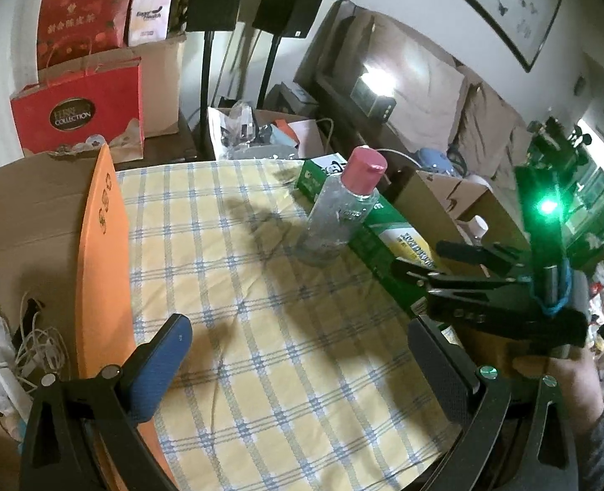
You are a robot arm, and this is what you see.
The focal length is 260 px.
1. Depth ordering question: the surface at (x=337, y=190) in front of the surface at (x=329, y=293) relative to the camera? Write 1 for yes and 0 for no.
1
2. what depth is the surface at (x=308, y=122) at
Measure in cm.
74.1 cm from the camera.
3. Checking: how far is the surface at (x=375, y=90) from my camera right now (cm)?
The camera is 56.0 cm from the surface at (x=375, y=90).
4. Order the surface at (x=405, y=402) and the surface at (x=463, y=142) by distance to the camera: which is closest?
The surface at (x=405, y=402) is closer.
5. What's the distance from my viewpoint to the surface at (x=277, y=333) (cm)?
The surface at (x=277, y=333) sits about 20.1 cm away.
